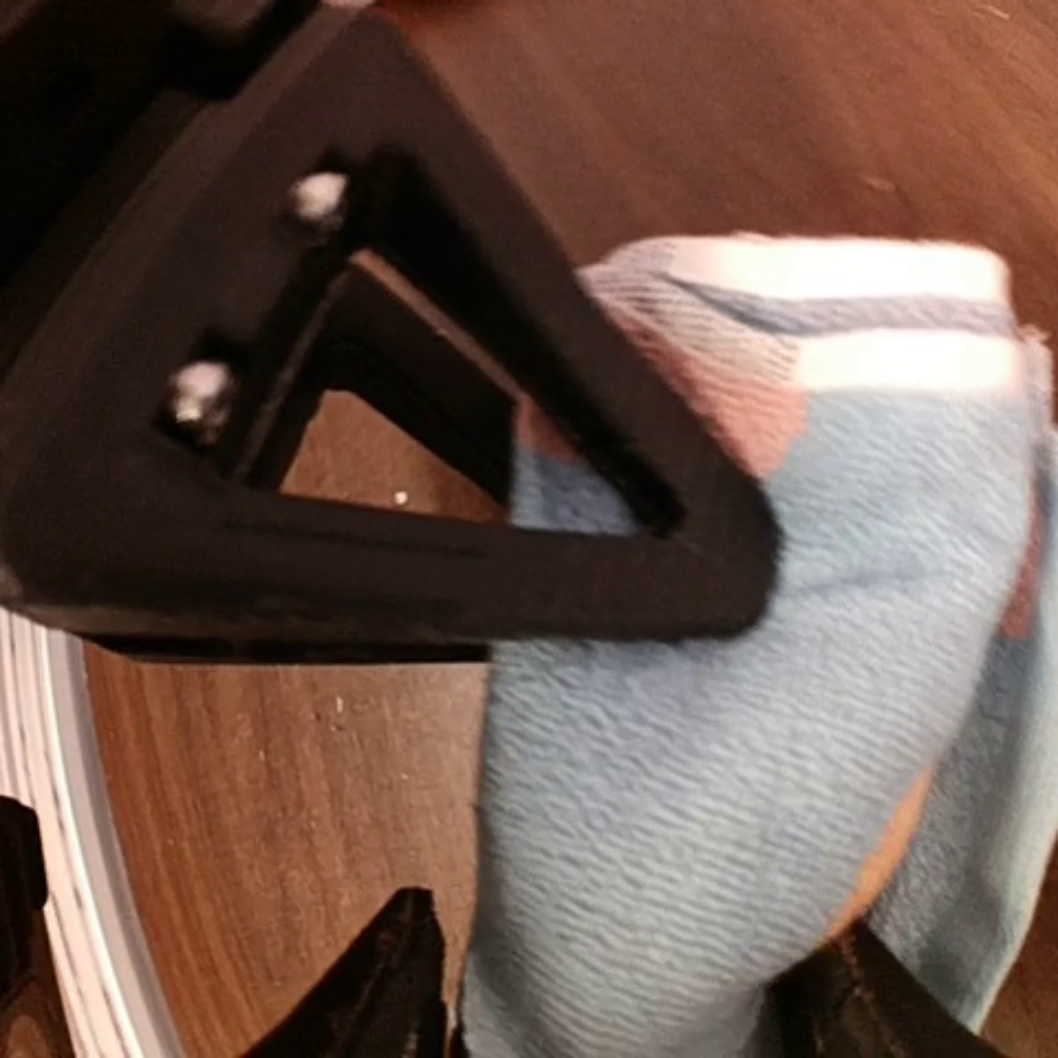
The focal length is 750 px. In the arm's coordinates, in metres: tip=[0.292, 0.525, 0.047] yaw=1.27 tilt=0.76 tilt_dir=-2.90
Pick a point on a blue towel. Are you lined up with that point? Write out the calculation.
Blue towel: at (691, 799)
Spot straight below the gripper: (613, 924)
Error right in the picture ≈ 0.020 m
Error up in the picture ≈ 0.023 m
Picture right, in the arm's axes = (cos(yaw), sin(yaw)) = (cos(1.27), sin(1.27)) = (0.296, 0.955)
Picture up, in the arm's axes = (-sin(yaw), cos(yaw)) = (-0.955, 0.296)
Move = error right × picture right + error up × picture up = 0.020 × (0.296, 0.955) + 0.023 × (-0.955, 0.296) = (-0.016, 0.026) m
Target = tip + move = (0.292, 0.525) + (-0.016, 0.026) = (0.276, 0.551) m
Length of the move = √((-0.016)² + 0.026²) = 0.031 m
Lined up (within 0.02 m)? 0.031 ≥ 0.02, so no
